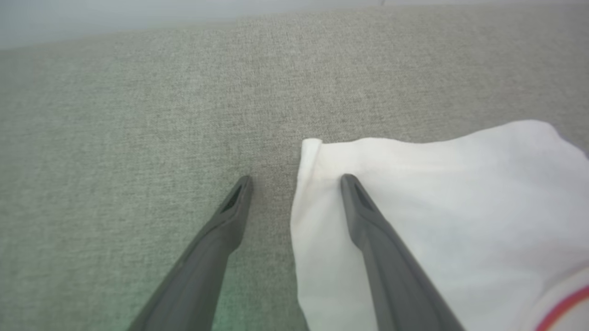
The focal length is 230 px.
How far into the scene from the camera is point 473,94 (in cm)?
12.9

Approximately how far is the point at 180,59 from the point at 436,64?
0.521 ft

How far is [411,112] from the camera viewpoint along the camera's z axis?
0.124 m

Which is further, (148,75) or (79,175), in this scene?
(148,75)

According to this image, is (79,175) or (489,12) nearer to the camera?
(79,175)

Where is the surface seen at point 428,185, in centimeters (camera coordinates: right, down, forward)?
(6.3, 0.5, 10.5)

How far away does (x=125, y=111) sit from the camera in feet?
0.395

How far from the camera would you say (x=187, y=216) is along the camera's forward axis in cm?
10.0

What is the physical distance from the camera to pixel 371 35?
0.145m

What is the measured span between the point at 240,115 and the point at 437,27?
14.8 centimetres

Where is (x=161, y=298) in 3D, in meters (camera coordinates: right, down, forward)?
(-0.034, 0.031, 0.056)

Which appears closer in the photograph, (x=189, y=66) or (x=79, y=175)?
(x=79, y=175)

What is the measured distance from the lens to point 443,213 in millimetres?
101

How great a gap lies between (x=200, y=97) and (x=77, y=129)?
68 millimetres

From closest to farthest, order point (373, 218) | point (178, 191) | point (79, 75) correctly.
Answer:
point (373, 218) < point (178, 191) < point (79, 75)

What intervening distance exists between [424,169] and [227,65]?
124mm

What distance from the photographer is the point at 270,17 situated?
15.1cm

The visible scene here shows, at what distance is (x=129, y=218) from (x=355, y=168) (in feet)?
0.352

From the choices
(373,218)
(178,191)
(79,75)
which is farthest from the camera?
(79,75)

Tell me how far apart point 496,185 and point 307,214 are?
0.094 meters

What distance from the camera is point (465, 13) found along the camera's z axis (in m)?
0.156

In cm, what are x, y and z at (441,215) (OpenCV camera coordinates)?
(6.7, 1.8, 10.0)

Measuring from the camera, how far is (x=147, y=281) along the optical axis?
9.0 cm
